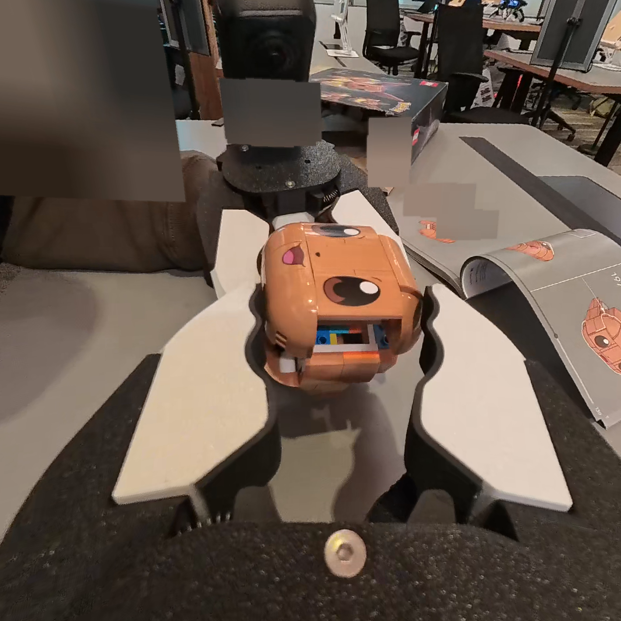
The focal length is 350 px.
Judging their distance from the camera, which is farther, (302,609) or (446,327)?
(446,327)

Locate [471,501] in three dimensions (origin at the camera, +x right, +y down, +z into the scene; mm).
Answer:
(30, 35, 63)

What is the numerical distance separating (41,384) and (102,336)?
1.79 inches

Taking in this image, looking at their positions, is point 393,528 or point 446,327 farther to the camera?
point 446,327

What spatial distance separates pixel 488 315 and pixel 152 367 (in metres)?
0.270

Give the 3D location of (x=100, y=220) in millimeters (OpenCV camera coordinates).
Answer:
(-169, -74, 309)

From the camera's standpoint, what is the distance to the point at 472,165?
527mm

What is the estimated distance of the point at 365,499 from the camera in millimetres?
185

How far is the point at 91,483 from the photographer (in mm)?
66

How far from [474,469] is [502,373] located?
0.030 meters

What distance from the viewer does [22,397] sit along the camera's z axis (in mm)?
239

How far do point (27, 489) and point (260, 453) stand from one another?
0.634 feet

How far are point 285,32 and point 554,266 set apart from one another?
0.778ft

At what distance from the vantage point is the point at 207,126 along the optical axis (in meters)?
0.641

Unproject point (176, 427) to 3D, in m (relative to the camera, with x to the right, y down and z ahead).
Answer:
(-0.027, 0.024, 0.075)

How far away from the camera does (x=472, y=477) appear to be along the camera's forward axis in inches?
2.42

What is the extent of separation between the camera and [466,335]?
9.5 cm

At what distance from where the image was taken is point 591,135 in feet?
11.310

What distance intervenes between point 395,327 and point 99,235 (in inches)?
11.20

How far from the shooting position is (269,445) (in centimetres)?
7.4
